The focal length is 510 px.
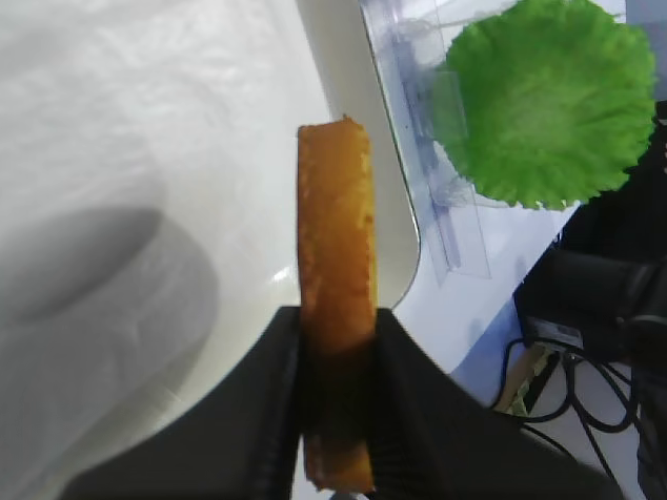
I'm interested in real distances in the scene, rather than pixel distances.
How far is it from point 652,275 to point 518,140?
0.23m

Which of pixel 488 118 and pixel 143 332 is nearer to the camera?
pixel 143 332

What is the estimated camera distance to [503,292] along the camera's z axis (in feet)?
1.43

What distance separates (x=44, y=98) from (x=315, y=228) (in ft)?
0.39

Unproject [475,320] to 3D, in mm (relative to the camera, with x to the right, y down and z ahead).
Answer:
(112, 56, 410)

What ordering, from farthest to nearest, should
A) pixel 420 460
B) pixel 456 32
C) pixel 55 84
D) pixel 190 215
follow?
pixel 456 32
pixel 190 215
pixel 55 84
pixel 420 460

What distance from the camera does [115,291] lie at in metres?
0.19

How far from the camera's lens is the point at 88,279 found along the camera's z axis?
0.19 metres

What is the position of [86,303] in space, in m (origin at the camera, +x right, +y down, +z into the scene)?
(-0.088, 0.019, 0.187)

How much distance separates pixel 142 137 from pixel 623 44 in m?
0.23

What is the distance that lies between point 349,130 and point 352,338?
0.140ft

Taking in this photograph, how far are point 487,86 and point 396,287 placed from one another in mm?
124

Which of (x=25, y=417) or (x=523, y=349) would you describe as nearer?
(x=25, y=417)

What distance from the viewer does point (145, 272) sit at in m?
0.20

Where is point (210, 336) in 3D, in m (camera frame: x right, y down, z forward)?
(-0.054, 0.038, 0.228)

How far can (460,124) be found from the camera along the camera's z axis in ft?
0.95

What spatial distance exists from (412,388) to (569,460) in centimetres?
2.5

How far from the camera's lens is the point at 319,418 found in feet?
0.36

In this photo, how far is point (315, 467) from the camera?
0.11 metres

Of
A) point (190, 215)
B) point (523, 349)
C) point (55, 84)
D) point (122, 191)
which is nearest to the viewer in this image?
point (55, 84)

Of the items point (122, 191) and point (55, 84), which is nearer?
point (55, 84)

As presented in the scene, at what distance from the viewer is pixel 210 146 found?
0.690 feet

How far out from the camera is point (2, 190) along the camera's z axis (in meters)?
0.16
